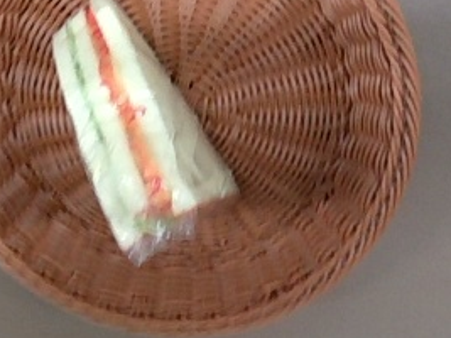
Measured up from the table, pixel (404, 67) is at 5.8 centimetres.
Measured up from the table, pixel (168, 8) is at 1.8 centimetres.
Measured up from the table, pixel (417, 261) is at 0.0 centimetres.
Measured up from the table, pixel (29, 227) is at 3.4 centimetres.
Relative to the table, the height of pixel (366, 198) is 4.8 centimetres.
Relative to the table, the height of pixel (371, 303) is 0.0 centimetres.
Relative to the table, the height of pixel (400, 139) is 5.7 centimetres.
